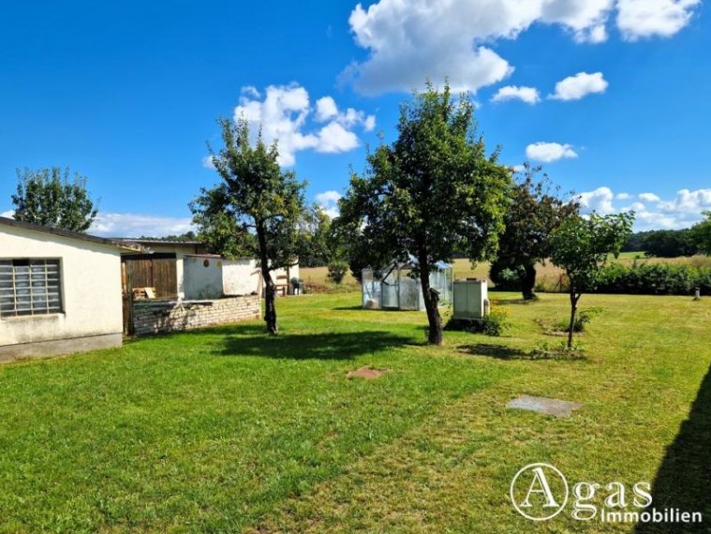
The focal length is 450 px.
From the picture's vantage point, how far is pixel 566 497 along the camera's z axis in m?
4.04

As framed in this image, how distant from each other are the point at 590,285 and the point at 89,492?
10504 millimetres

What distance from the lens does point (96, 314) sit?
11478 mm

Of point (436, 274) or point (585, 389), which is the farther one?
point (436, 274)

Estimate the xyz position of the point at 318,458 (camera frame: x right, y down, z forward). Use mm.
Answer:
(-405, 2071, 4800)

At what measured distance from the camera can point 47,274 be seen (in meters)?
10.7

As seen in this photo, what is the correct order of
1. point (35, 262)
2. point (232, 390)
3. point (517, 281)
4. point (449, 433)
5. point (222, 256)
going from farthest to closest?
point (517, 281) > point (222, 256) > point (35, 262) > point (232, 390) > point (449, 433)

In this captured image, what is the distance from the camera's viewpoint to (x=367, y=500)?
3956mm

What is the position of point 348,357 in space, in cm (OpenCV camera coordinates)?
(-15, 211, 1038)

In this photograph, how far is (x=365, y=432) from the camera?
5.56 meters

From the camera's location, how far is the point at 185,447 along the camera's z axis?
16.9 ft

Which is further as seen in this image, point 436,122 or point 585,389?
point 436,122

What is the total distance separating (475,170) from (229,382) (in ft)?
24.6

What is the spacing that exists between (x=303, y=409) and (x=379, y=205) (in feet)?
20.2

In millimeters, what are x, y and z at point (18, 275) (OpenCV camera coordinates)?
(-7774, 205, 10231)

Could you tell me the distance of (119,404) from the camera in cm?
680

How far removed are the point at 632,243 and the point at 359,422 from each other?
2932 inches

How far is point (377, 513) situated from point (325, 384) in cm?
421

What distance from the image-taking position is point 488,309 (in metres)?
16.5

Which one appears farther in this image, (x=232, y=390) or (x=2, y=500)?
(x=232, y=390)

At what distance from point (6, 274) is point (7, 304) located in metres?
0.71

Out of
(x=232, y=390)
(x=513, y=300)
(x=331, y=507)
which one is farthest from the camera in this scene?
(x=513, y=300)

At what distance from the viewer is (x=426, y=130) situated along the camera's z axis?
37.0 ft
